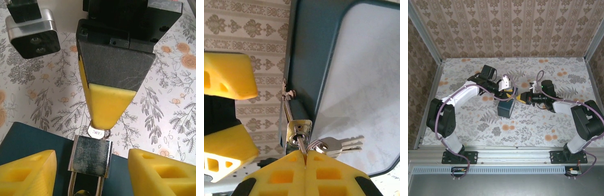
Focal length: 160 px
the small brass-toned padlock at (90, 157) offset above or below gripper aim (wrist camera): 2 cm down
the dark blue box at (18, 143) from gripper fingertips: 8 cm
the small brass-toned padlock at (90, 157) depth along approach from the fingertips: 2 cm
